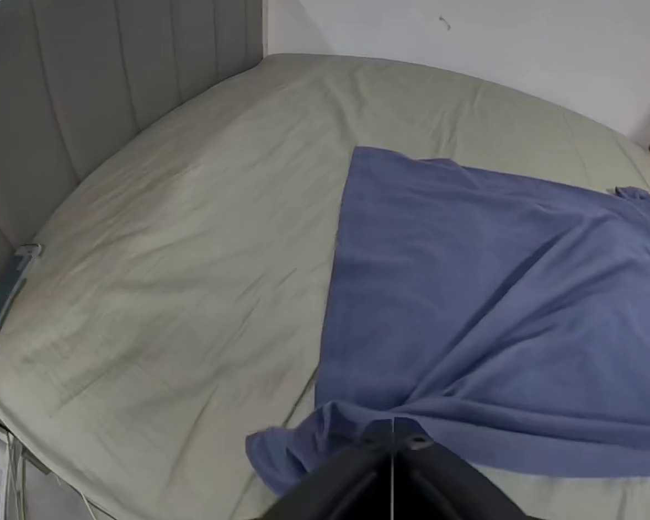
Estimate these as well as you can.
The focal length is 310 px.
Determine whether pixel x=340, y=153 or pixel x=142, y=275 is closer to the camera. pixel x=142, y=275
Distance of pixel x=625, y=356 from the lens? about 187 millimeters
How far off is pixel x=323, y=328 from whoever took this picture? about 228 millimeters
In the actual world, pixel x=595, y=290 is how far from pixel x=142, y=275? about 446 millimeters
What distance separates pixel x=342, y=227 from the camera? about 306 millimeters
